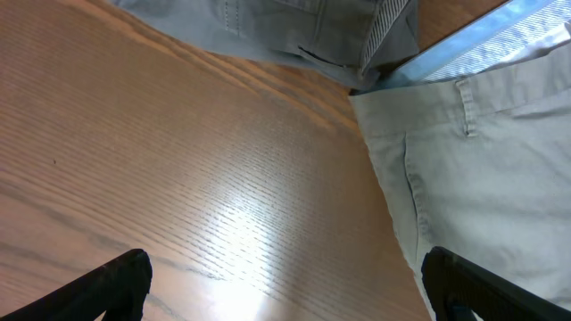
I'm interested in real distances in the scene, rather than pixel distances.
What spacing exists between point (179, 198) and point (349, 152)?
16.9 centimetres

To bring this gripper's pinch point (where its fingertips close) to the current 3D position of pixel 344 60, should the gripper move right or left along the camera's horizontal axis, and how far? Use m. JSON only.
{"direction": "right", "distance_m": 0.042}

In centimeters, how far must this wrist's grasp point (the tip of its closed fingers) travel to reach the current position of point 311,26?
16.9

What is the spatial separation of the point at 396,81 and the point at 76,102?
29.7 centimetres

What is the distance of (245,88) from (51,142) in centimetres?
19.6

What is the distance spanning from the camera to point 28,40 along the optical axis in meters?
0.260

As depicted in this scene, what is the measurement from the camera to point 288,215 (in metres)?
0.283

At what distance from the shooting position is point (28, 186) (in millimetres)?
284

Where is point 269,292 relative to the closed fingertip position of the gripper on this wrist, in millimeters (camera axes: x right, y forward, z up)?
(-18, 201, -101)

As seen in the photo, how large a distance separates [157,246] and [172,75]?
16.9 cm

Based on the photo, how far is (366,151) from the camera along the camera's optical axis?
0.887ft

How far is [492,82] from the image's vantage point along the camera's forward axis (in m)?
0.258

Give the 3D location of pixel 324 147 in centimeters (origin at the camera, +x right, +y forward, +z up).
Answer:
(3.4, 27.1, 1.3)

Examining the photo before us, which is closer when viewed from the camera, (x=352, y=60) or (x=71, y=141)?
(x=352, y=60)

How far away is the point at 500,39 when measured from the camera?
0.251m

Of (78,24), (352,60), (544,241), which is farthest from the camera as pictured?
(544,241)

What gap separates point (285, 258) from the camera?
29.0 centimetres

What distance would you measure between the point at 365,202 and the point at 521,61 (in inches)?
7.35

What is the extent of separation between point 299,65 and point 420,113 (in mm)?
122

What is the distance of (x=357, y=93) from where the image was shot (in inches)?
10.32

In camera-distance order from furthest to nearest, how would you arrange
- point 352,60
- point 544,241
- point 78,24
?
1. point 544,241
2. point 78,24
3. point 352,60

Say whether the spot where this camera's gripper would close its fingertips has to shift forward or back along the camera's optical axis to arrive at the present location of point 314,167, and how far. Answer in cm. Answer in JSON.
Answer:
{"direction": "forward", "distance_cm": 17.9}

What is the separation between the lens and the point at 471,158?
0.269 meters

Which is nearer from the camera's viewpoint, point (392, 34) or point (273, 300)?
point (392, 34)

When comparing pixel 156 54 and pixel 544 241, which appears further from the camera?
pixel 544 241

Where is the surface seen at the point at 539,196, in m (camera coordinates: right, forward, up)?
(0.240, 0.274, -0.034)

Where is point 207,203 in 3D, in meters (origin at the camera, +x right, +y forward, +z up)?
(-0.078, 0.282, -0.042)
